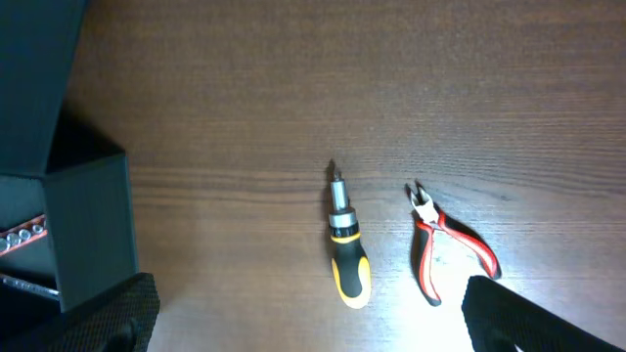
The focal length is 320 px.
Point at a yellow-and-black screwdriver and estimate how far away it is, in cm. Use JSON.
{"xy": [350, 263], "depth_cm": 25.3}
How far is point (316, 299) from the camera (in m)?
0.296
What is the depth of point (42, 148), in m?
0.187
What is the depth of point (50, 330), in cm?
6.1
